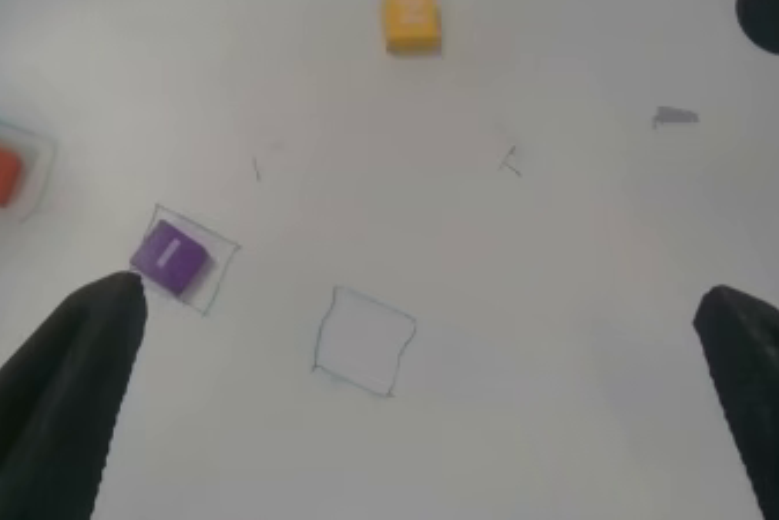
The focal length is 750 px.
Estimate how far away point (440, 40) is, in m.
0.443
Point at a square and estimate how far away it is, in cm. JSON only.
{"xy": [169, 257], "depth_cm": 40.4}
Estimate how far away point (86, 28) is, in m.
0.434
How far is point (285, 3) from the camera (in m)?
0.445
